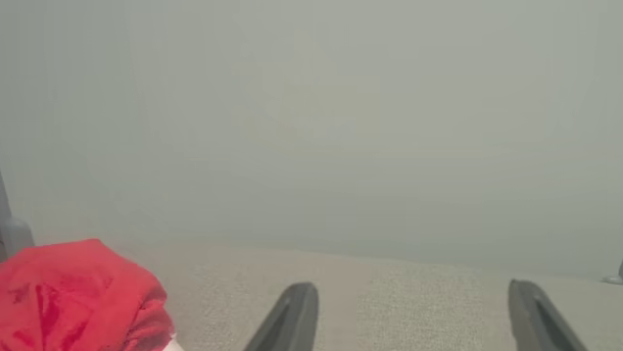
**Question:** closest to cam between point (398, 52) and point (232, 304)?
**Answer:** point (232, 304)

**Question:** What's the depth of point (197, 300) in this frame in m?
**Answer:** 0.388

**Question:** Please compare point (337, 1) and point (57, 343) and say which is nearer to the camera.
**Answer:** point (57, 343)

